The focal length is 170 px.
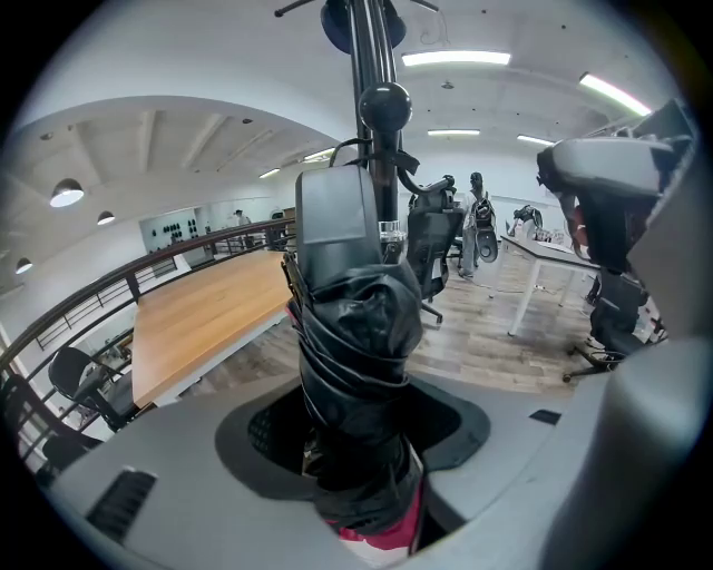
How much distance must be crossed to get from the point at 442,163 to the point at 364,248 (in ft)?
18.097

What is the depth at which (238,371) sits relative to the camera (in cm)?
109.4

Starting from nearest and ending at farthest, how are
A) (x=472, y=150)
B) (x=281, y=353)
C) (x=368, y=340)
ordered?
(x=368, y=340) → (x=281, y=353) → (x=472, y=150)

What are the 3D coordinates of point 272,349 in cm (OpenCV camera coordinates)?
(-73.1, 55.4, 132.5)

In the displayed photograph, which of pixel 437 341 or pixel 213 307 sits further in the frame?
pixel 437 341

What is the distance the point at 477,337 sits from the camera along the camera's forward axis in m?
1.331

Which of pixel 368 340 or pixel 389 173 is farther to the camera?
pixel 389 173

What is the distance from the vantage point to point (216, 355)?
34.8cm

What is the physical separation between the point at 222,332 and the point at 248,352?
3.788ft

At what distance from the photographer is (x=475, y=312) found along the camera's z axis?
1.670 meters

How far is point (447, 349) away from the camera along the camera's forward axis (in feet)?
4.205

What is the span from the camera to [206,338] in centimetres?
35.6

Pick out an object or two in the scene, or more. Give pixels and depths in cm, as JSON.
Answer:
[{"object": "folded black umbrella", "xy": [360, 334], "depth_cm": 6.3}]

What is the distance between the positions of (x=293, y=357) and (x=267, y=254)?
0.838m

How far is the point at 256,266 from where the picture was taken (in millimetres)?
910

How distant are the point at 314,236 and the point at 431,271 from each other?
4.368ft

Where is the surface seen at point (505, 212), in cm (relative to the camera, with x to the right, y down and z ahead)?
(399.8, -198.1, 344.9)

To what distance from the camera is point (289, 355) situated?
1271 mm
